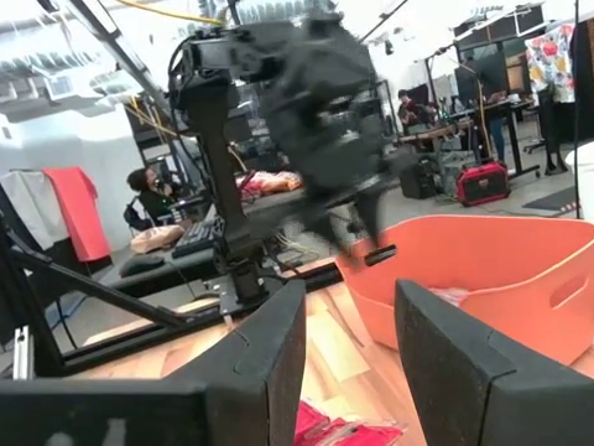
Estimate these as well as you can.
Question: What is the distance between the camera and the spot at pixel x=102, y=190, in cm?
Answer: 468 cm.

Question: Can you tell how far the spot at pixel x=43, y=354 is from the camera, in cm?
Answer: 65 cm.

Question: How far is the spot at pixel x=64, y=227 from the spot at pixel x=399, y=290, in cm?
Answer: 499 cm.

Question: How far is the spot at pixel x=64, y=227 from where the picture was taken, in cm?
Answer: 442 cm.

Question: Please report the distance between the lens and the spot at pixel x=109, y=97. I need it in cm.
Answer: 459 cm.

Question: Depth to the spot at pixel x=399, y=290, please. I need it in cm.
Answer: 10 cm.

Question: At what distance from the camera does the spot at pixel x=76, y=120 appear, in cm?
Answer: 454 cm.

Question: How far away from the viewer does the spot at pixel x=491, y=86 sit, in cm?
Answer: 406 cm.

